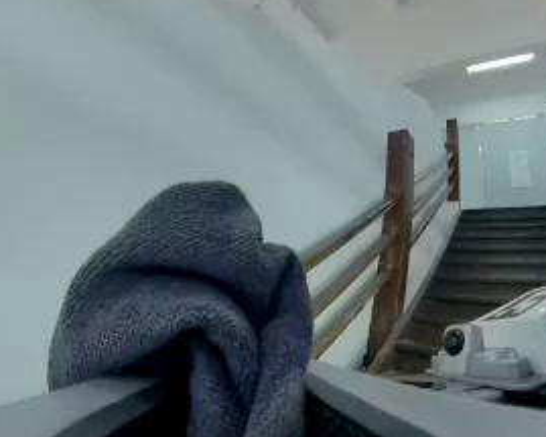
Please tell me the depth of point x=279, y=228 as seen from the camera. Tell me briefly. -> It's about 1093mm away.
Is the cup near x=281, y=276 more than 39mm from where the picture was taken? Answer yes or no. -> I can't find the cup in this picture.
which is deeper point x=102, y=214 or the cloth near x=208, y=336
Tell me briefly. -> point x=102, y=214
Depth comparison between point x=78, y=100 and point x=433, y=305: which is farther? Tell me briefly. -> It would be point x=433, y=305.
